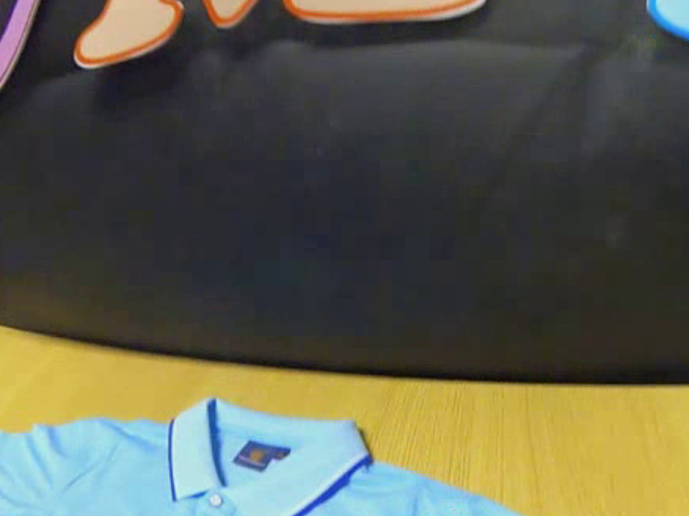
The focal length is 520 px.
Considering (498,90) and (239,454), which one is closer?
(498,90)

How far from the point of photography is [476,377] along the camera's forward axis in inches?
16.88

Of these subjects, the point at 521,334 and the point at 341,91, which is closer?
the point at 341,91

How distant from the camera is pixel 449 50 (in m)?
0.333

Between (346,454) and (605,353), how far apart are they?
0.246 metres

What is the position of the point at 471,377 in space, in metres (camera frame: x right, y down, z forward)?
(0.111, 0.122, 0.430)

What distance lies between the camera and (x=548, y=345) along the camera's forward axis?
1.307ft

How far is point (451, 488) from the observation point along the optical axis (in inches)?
11.90

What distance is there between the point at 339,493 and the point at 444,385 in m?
0.156

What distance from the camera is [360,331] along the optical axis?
0.438 metres

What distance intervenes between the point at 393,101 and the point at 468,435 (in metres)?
0.288

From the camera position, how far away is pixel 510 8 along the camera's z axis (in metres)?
0.312

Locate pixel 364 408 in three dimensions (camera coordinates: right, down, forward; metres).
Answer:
(0.011, 0.141, 0.412)

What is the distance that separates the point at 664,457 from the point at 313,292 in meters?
0.319

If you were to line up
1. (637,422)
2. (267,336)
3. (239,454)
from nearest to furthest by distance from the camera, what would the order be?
(637,422) < (239,454) < (267,336)

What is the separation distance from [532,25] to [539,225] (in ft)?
0.571

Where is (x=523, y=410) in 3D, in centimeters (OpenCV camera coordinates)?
(13.9, 14.0, 36.9)

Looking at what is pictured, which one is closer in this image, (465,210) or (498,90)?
(498,90)

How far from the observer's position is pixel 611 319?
37.4cm

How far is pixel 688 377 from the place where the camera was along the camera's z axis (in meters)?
0.380

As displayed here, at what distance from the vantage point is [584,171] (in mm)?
336

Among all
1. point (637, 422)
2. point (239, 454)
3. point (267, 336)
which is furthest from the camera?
point (267, 336)

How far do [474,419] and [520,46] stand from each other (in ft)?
1.066
